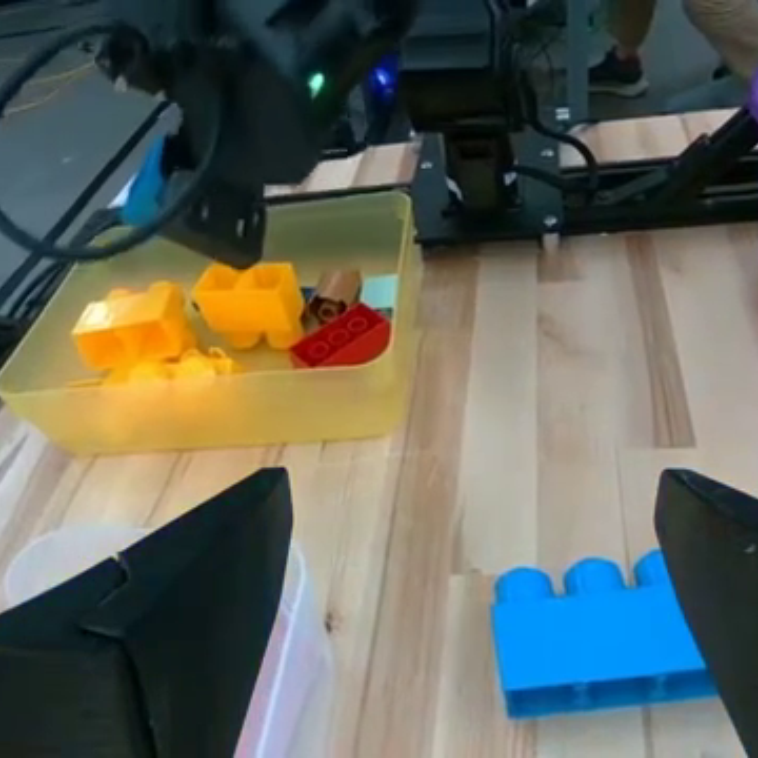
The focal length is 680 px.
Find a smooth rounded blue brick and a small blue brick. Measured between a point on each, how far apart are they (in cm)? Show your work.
Smooth rounded blue brick: pixel (525, 586), depth ≈ 30.6 cm
Small blue brick: pixel (594, 645), depth ≈ 27.9 cm
Difference across the image ≈ 3.0 cm
Depth difference = 30.6 - 27.9 = 2.7 cm
Total distance = √(difference across the image² + depth difference²) = √(3.0² + 2.7²) = 4.0 cm
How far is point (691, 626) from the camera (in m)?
0.095
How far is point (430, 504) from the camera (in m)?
0.382
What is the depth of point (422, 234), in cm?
53.6
